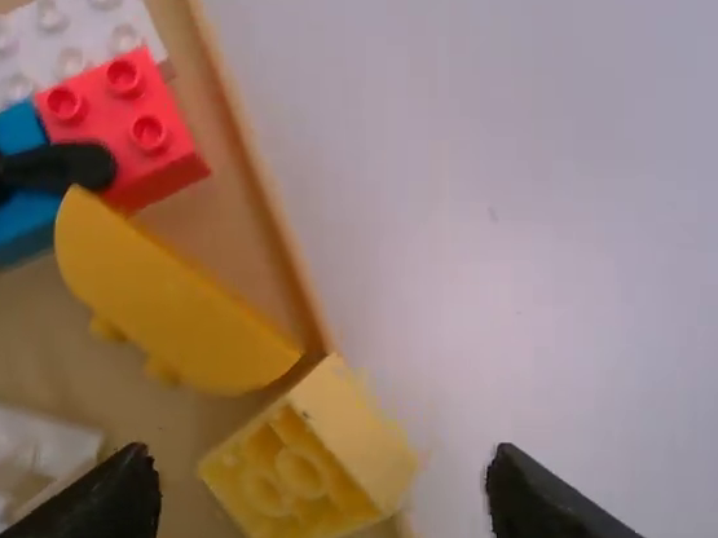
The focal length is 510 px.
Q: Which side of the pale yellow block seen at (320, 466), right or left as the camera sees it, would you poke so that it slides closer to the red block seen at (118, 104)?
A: right
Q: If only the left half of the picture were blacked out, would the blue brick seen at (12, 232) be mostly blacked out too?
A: yes
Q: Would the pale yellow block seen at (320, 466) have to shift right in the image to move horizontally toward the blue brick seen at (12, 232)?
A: no
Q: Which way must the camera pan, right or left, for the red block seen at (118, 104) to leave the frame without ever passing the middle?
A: right
